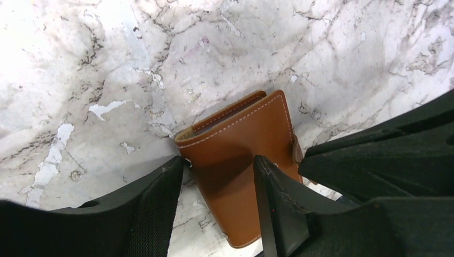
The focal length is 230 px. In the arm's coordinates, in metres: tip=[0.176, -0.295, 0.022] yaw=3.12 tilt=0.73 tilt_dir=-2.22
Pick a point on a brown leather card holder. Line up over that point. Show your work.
Brown leather card holder: pixel (246, 131)
Where the gripper would land: (217, 160)
Offset right in the image ≈ 0.019 m
Offset up in the image ≈ 0.017 m
Image right, in the arm's axes = (cos(yaw), sin(yaw)) = (cos(3.12), sin(3.12)) = (-1.000, 0.022)
Image up, in the arm's axes = (-sin(yaw), cos(yaw)) = (-0.022, -1.000)
Move = offset right · image right + offset up · image up = 0.019 · (-1.000, 0.022) + 0.017 · (-0.022, -1.000) = (-0.019, -0.017) m
New position = tip + move = (0.176, -0.295) + (-0.019, -0.017) = (0.157, -0.312) m
Distance to move = √((-0.019)² + (-0.017)²) = 0.025 m
Lined up to begin with (within 0.02 m)? 0.025 ≥ 0.02, so no
